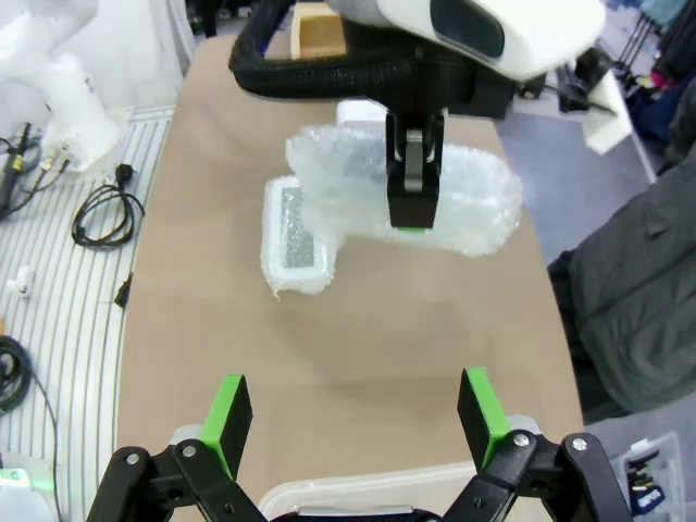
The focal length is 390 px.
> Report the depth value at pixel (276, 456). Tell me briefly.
16 inches or so.
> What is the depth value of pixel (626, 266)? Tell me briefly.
Roughly 20 inches.
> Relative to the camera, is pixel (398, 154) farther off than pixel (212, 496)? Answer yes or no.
yes
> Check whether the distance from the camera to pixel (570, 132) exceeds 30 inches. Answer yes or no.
yes
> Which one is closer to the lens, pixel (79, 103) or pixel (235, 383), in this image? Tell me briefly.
Pixel (235, 383), by the look of it.
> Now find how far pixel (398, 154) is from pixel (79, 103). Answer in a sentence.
My estimate is 31 inches.
